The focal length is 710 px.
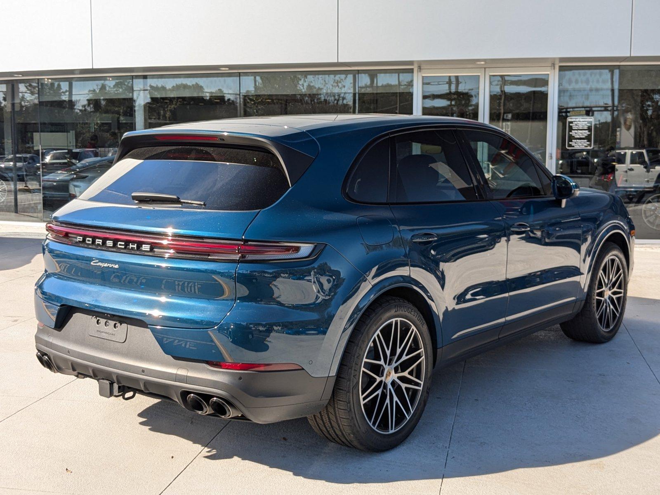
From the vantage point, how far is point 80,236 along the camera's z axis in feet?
11.7

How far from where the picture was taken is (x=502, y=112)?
39.9 ft

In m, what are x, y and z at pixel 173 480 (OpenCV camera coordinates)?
(-0.77, 1.14, 3.45)

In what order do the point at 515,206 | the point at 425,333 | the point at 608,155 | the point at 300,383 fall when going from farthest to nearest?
the point at 608,155 > the point at 515,206 > the point at 425,333 > the point at 300,383

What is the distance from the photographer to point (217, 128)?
3.65 metres

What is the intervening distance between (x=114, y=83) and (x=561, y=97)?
8.43 metres

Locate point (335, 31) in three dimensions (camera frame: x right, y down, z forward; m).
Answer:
(0.08, -3.54, 11.61)

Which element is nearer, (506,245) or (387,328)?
(387,328)

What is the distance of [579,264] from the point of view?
5340mm

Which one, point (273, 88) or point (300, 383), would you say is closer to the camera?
point (300, 383)

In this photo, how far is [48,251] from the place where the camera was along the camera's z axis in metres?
3.75

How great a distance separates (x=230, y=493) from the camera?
333cm

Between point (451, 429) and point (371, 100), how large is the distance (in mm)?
9373

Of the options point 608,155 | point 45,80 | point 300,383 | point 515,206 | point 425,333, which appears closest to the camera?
point 300,383

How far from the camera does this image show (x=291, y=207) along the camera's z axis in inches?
129

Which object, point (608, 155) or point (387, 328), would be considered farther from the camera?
point (608, 155)

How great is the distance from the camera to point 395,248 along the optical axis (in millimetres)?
3639

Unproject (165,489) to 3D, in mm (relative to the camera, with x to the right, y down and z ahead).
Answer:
(-787, 1154, 3375)

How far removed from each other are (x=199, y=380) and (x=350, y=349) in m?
0.75

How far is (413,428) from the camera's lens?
397cm

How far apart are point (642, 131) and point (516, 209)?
8415mm

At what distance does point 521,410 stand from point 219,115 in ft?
33.4

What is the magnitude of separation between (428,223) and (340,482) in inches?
57.3
